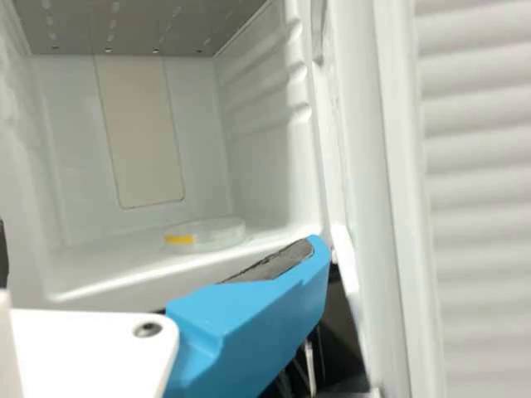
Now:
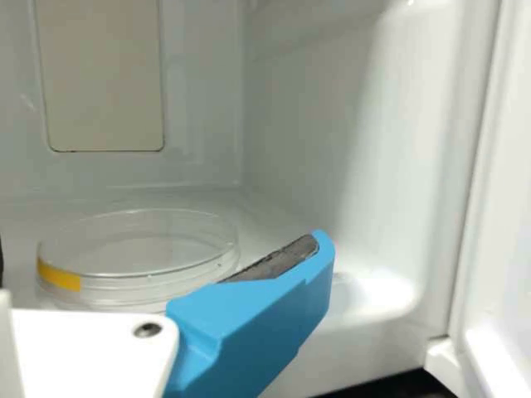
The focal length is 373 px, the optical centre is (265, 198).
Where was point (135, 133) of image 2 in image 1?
[168, 191]
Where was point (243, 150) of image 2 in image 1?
[232, 192]
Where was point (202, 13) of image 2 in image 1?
[199, 121]
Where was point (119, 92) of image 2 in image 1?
[158, 169]
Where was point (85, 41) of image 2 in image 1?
[138, 144]
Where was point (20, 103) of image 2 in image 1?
[102, 183]
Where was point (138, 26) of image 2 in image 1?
[165, 133]
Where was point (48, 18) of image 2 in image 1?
[117, 135]
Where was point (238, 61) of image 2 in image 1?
[222, 143]
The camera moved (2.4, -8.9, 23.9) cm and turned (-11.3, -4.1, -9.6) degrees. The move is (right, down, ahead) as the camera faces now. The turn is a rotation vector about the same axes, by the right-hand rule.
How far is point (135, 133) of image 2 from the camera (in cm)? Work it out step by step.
In image 1: (168, 191)
Lens distortion: small
Without the rotation = (168, 191) rotated by (11.3, 4.1, 9.6) degrees = (202, 103)
Parallax in x = 202 - 135 = 67 px
Pixels from centre = 202 - 265 = -63 px
Depth = (focal length * move right - pixels from centre * move ahead) / parallax = (373 * 2.4 - (-63) * 23.9) / 67 = (895.2 - (-1505.7)) / 67 = 2400.9 / 67 = 35.8 cm
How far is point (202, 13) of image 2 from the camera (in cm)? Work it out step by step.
In image 1: (199, 121)
Lens distortion: small
Without the rotation = (199, 121) rotated by (11.3, 4.1, 9.6) degrees = (244, 33)
Parallax in x = 244 - 202 = 42 px
Pixels from centre = 244 - 265 = -21 px
Depth = (focal length * move right - pixels from centre * move ahead) / parallax = (373 * 2.4 - (-21) * 23.9) / 42 = (895.2 - (-501.9)) / 42 = 1397.1 / 42 = 33.3 cm
